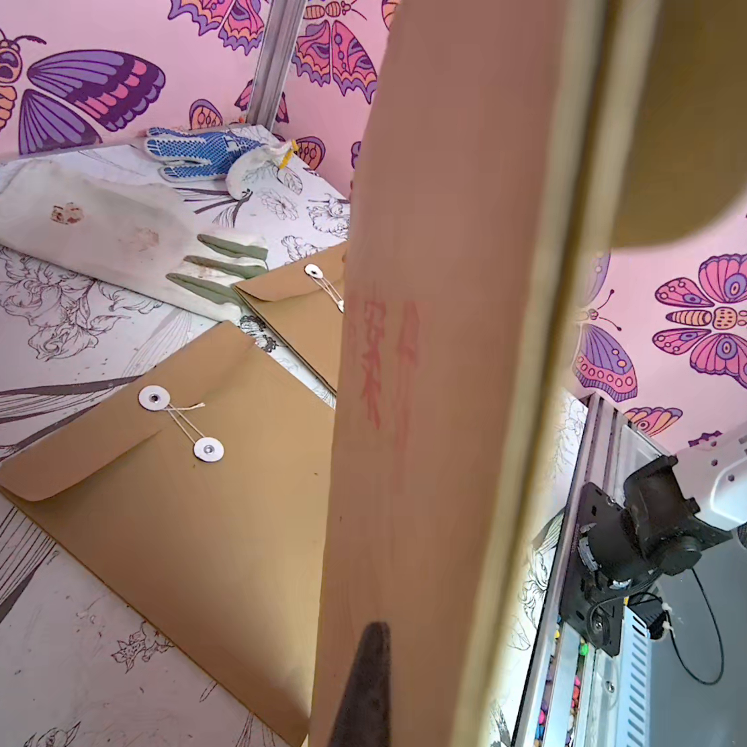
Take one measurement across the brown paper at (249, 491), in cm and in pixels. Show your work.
Real span ≈ 23.4 cm
Edge pixels: (142, 615), (325, 405)
Span in pixels = sqrt((325 - 142)^2 + (615 - 405)^2) = 279 px
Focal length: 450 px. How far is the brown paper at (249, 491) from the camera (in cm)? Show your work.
Depth = focal length * real span / span in pixels = 450 * 23.4 / 279 = 37.7 cm
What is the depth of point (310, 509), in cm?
40.9
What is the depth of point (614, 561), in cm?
49.6
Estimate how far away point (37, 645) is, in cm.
27.6
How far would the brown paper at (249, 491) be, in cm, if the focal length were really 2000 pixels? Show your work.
Depth = focal length * real span / span in pixels = 2000 * 23.4 / 279 = 167.7 cm
